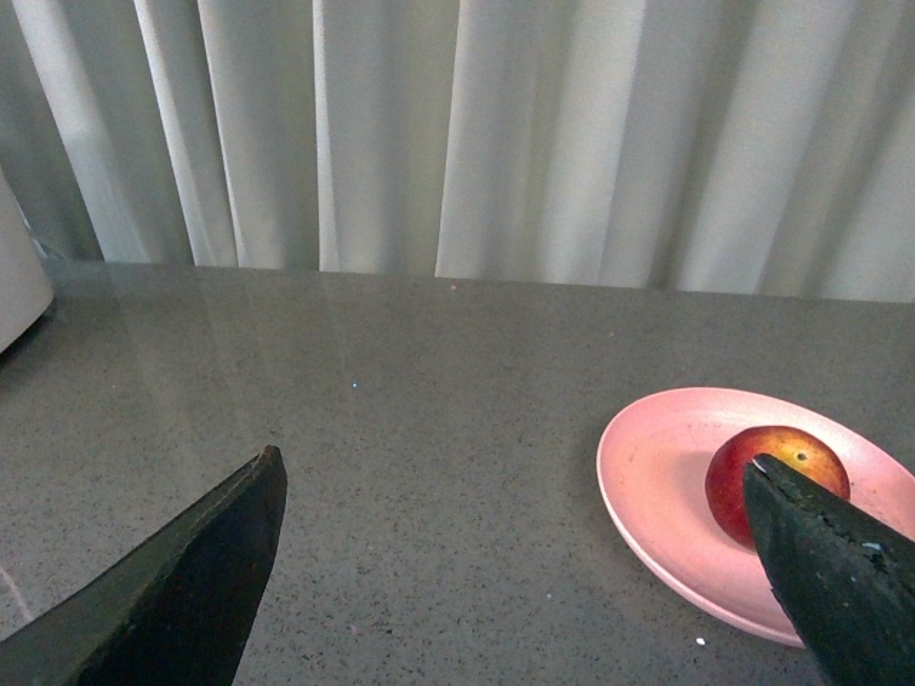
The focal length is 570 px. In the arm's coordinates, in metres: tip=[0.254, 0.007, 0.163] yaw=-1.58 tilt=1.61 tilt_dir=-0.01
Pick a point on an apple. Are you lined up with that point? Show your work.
Apple: at (802, 450)
Spot straight below the gripper: below the image
Error right in the image ≈ 0.210 m
Error up in the image ≈ 0.202 m
Image right, in the arm's axes = (cos(yaw), sin(yaw)) = (cos(-1.58), sin(-1.58)) = (-0.009, -1.000)
Image up, in the arm's axes = (-sin(yaw), cos(yaw)) = (1.000, -0.009)
Move = error right × image right + error up × image up = 0.210 × (-0.009, -1.000) + 0.202 × (1.000, -0.009) = (0.200, -0.212) m
Target = tip + move = (0.254, 0.007) + (0.200, -0.212) = (0.454, -0.205) m
Distance to move = √(0.200² + (-0.212)²) = 0.291 m
Lined up (within 0.02 m)? 0.291 ≥ 0.02, so no
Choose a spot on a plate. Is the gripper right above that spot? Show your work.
Plate: at (655, 449)
Spot straight below the gripper: below the image
Error right in the image ≈ 0.155 m
Error up in the image ≈ 0.283 m
Image right, in the arm's axes = (cos(yaw), sin(yaw)) = (cos(-1.58), sin(-1.58)) = (-0.009, -1.000)
Image up, in the arm's axes = (-sin(yaw), cos(yaw)) = (1.000, -0.009)
Move = error right × image right + error up × image up = 0.155 × (-0.009, -1.000) + 0.283 × (1.000, -0.009) = (0.282, -0.158) m
Target = tip + move = (0.254, 0.007) + (0.282, -0.158) = (0.536, -0.151) m
Distance to move = √(0.282² + (-0.158)²) = 0.323 m
Lined up (within 0.02 m)? 0.323 ≥ 0.02, so no
